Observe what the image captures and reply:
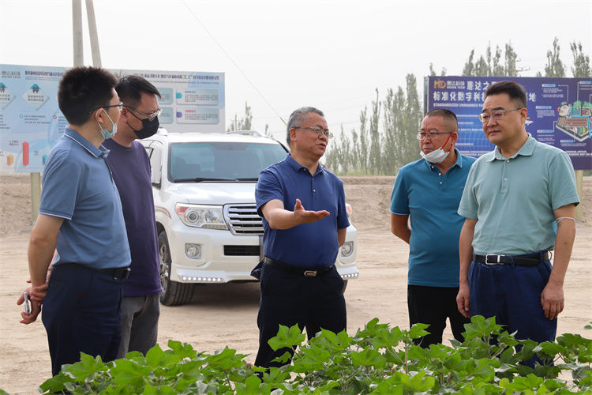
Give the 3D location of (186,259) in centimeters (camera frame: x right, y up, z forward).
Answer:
(-129, -73, 747)

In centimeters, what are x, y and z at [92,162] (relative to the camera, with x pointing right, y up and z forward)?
(-96, 17, 299)

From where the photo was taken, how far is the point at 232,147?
8781 mm

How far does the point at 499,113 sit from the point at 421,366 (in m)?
2.06

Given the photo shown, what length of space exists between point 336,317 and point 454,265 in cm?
90

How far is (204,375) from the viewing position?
5.97 feet

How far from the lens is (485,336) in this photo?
223 cm

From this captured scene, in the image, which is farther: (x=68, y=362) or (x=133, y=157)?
(x=133, y=157)

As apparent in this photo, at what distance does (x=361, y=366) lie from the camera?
1.94 meters

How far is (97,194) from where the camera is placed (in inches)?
116

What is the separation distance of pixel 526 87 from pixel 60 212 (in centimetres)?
1908

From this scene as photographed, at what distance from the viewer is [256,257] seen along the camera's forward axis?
24.7 ft

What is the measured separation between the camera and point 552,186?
134 inches

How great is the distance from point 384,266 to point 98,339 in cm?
1024

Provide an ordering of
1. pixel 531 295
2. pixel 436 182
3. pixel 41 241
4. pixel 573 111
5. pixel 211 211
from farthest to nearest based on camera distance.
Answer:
pixel 573 111 > pixel 211 211 > pixel 436 182 > pixel 531 295 > pixel 41 241

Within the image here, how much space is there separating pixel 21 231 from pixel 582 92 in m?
17.7

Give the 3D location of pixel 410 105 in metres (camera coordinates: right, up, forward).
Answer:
(6.83, 5.47, 37.78)

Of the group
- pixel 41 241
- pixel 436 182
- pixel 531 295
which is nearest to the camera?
pixel 41 241

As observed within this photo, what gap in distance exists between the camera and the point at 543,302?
335 centimetres

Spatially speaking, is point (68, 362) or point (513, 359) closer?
point (513, 359)

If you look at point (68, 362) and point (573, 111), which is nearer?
point (68, 362)

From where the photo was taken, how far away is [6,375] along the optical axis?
5.25 m

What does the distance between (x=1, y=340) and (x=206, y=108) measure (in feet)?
51.6
